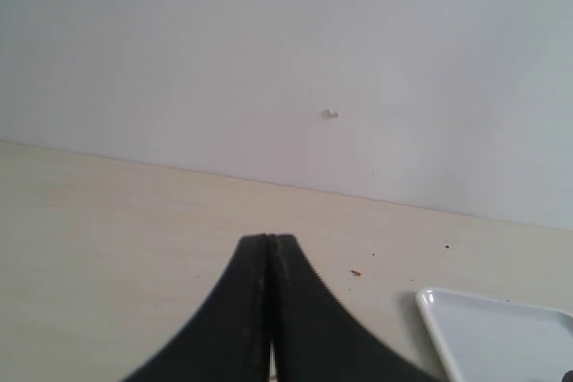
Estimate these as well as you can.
Is the separation between the white tray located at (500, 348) and the tool tip below 60 centimeters?
Answer: yes
